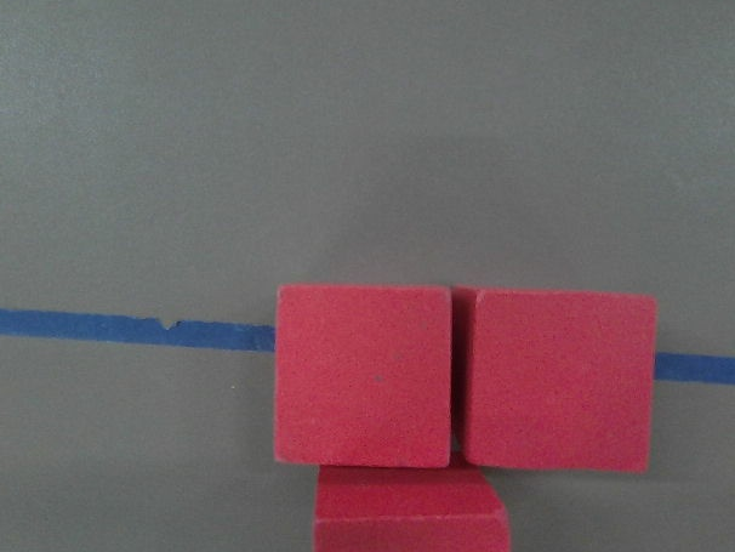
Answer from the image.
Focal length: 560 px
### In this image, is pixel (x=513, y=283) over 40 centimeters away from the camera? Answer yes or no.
No

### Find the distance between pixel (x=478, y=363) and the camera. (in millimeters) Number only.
158

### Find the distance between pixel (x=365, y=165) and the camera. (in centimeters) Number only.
20.8

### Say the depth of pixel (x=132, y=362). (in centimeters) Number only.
20.9

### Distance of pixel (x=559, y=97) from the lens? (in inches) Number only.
8.1

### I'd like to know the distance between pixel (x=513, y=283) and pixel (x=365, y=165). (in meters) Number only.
0.070

